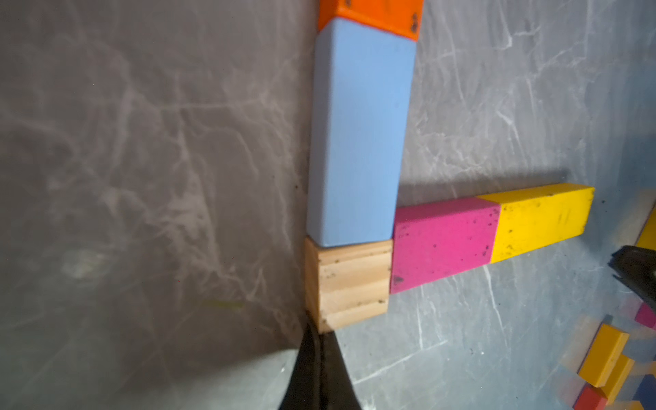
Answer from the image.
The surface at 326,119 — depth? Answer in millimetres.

66

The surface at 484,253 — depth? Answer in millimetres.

109

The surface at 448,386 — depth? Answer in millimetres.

150

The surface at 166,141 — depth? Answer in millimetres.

63

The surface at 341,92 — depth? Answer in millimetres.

64

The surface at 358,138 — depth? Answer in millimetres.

70

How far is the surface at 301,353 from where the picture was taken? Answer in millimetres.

75

